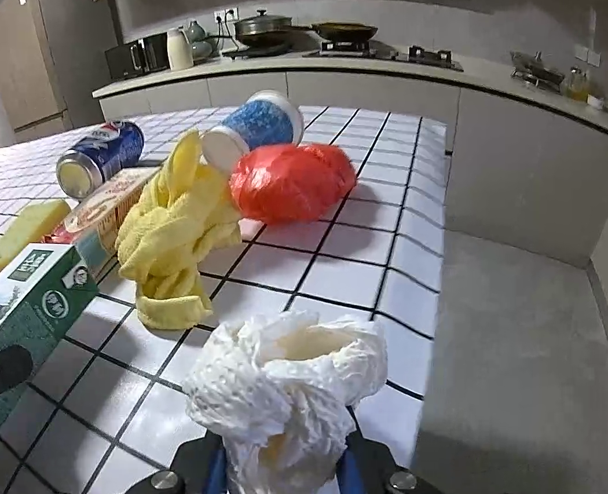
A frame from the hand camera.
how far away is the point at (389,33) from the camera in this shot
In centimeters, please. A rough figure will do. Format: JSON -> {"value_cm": 156}
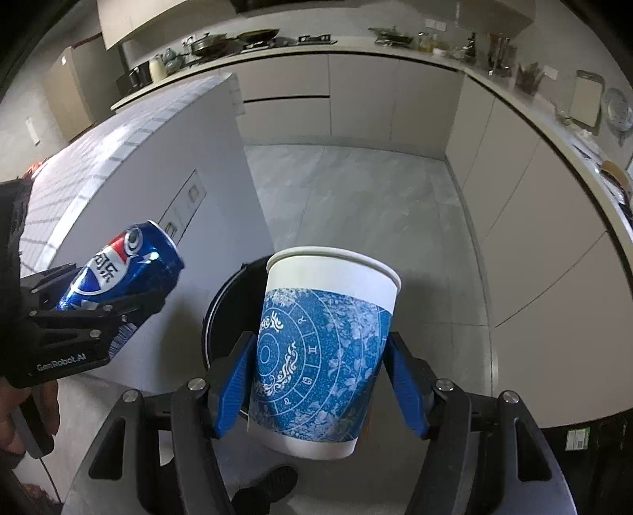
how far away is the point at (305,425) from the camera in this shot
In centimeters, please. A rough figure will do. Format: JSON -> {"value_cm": 8}
